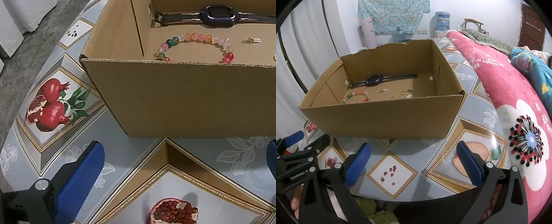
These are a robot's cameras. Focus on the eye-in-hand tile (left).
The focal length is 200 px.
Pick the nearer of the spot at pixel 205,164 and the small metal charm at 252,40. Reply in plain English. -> Between the spot at pixel 205,164 and the small metal charm at 252,40, the one that comes first in depth is the spot at pixel 205,164.
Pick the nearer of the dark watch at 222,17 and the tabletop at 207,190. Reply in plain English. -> Between the dark watch at 222,17 and the tabletop at 207,190, the one that comes first in depth is the tabletop.
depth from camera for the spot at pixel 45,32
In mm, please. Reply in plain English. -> The spot at pixel 45,32 is at a depth of 1215 mm.
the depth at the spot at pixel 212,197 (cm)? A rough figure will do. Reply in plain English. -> The camera sees the spot at pixel 212,197 at a depth of 16 cm.
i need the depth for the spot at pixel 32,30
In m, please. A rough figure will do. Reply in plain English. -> Relative to the camera, the spot at pixel 32,30 sits at a depth of 1.24 m.
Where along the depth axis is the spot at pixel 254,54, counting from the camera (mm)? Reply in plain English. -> From where the picture was taken, the spot at pixel 254,54 is about 220 mm away.
